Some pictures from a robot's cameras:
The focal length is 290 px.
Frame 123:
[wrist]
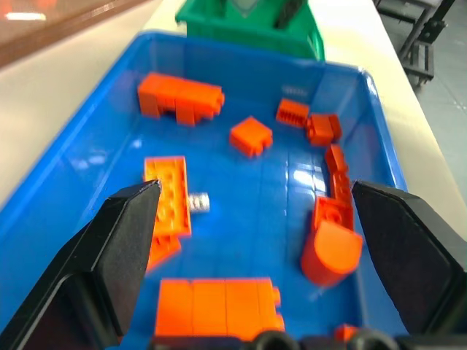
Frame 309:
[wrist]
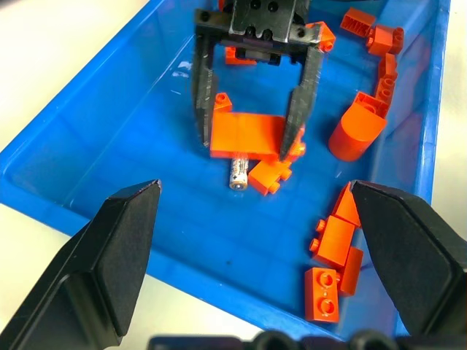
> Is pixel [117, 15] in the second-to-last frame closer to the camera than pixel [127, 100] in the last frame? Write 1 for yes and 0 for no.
0
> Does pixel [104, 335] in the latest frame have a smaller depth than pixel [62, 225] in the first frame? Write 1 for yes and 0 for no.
1
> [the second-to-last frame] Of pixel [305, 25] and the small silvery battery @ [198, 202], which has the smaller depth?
small silvery battery @ [198, 202]
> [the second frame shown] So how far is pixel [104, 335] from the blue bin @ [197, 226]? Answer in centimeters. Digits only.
13.6
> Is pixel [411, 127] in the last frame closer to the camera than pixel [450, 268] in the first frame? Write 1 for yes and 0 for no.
0
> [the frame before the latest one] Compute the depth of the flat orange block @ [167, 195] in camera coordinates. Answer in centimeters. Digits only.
20.2
